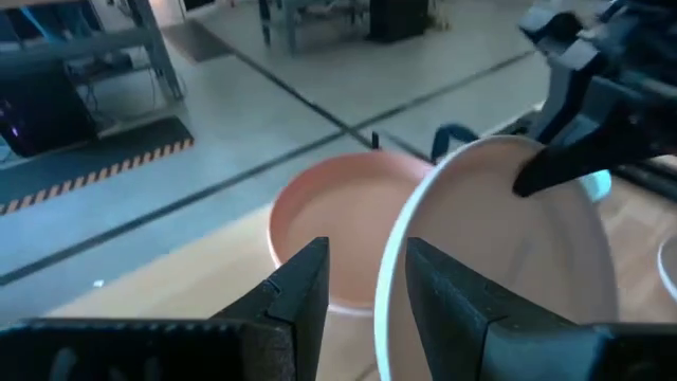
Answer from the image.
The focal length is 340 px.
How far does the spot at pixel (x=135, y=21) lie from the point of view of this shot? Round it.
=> 8 feet
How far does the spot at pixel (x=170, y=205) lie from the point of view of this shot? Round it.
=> 6 feet
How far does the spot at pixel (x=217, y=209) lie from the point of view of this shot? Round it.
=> 6 feet
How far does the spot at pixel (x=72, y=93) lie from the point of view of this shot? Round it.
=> 7 feet
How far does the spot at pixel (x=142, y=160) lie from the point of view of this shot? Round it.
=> 7 feet
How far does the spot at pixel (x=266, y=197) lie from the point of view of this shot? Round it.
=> 6 feet
